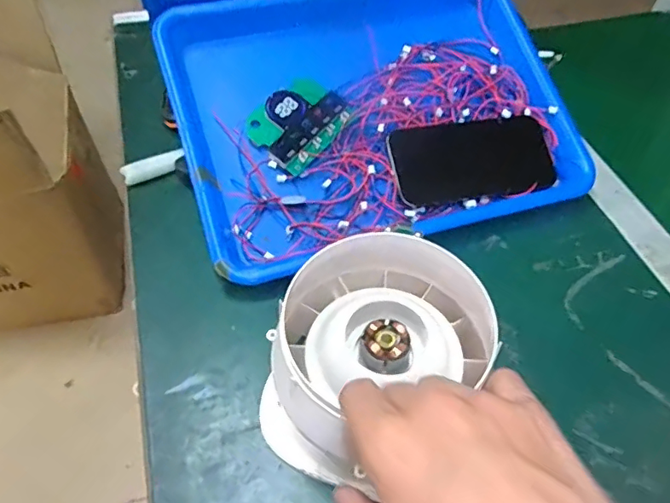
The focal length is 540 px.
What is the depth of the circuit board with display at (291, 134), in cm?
45.6
